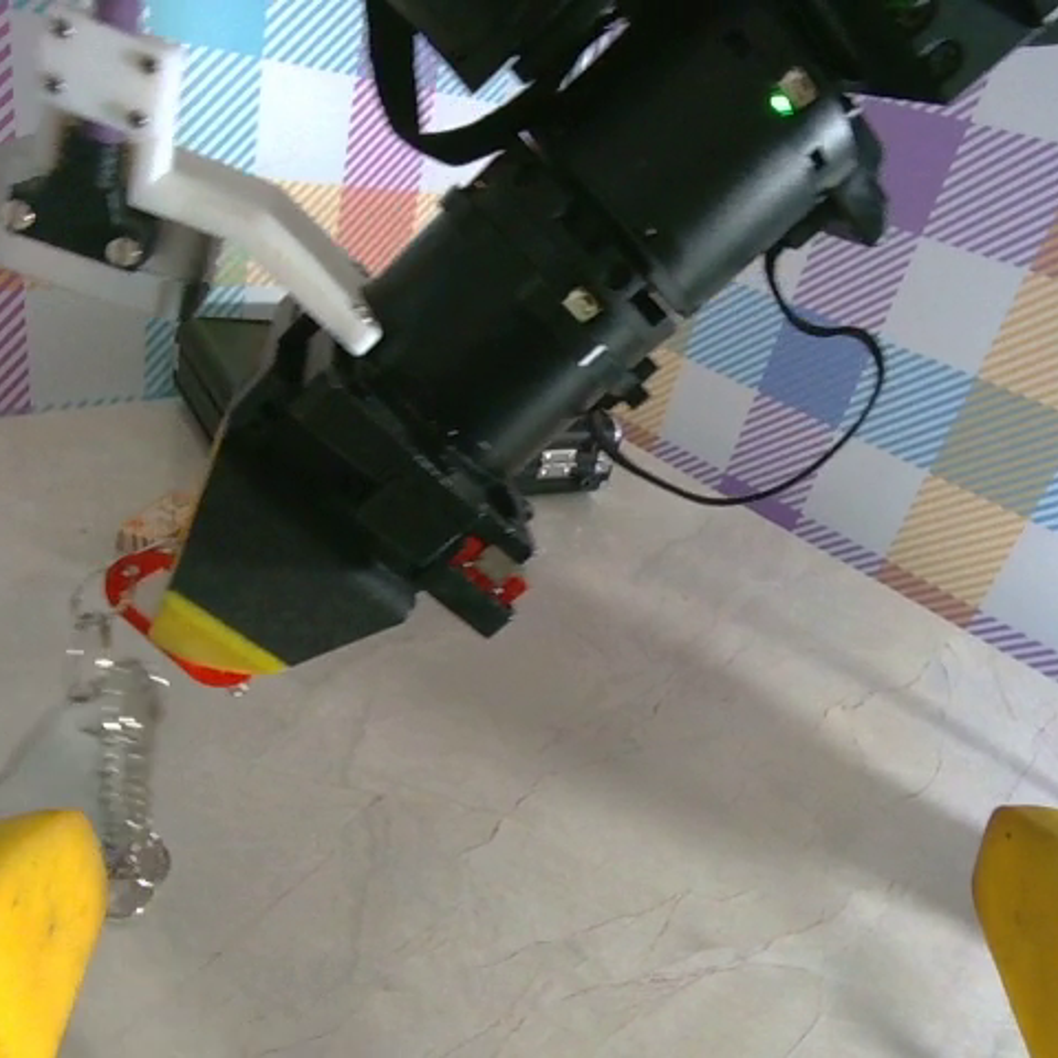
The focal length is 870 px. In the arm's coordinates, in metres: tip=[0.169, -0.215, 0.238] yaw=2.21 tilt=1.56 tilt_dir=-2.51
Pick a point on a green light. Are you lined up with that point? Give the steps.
Green light: at (783, 98)
Spot straight below the gripper: below the image
Gap right in the image ≈ 0.029 m
Gap up in the image ≈ 0.118 m
Image right, in the arm's axes = (cos(yaw), sin(yaw)) = (cos(2.21), sin(2.21)) = (-0.597, 0.803)
Image up, in the arm's axes = (-sin(yaw), cos(yaw)) = (-0.803, -0.597)
Move = gap right * image right + gap up * image up = 0.029 * (-0.597, 0.803) + 0.118 * (-0.803, -0.597) = (-0.112, -0.047) m
Goal = tip + move = (0.169, -0.215) + (-0.112, -0.047) = (0.057, -0.262) m
Length of the move = sqrt((-0.112)^2 + (-0.047)^2) = 0.121 m
Lined up (within 0.02 m)? 0.121 >= 0.02, so no
